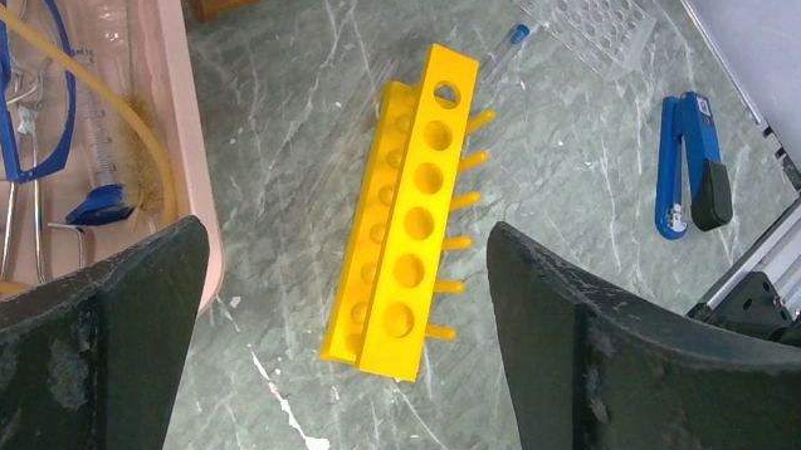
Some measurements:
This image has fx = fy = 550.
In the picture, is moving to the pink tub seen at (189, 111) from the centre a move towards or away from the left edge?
towards
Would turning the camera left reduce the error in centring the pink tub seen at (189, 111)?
yes
